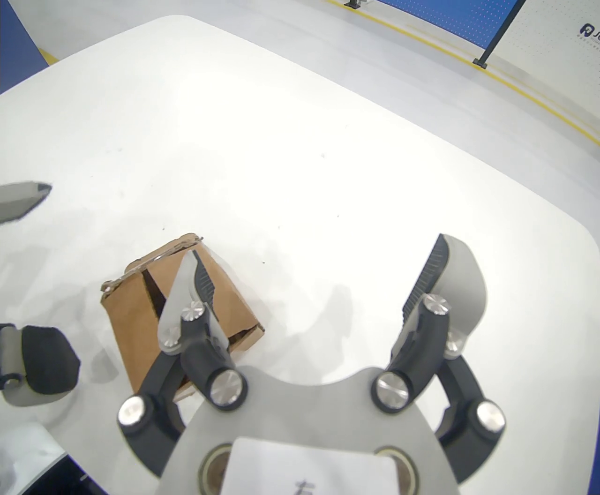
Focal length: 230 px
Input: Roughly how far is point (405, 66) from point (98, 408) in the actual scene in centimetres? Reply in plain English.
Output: From point (405, 66) to point (98, 408) it is 255.8 cm.
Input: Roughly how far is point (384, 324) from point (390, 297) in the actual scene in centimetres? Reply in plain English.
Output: From point (384, 324) to point (390, 297) it is 3.1 cm.
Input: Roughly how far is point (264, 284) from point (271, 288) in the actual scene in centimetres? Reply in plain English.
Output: From point (264, 284) to point (271, 288) it is 0.9 cm.
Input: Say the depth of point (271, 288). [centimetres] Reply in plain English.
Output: In this image, the depth of point (271, 288) is roughly 23.5 cm.
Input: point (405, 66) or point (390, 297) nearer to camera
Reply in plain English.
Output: Looking at point (405, 66) and point (390, 297), the camera sits closer to point (390, 297).
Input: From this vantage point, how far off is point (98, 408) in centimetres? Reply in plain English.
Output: By my estimate, point (98, 408) is 16.5 cm from the camera.
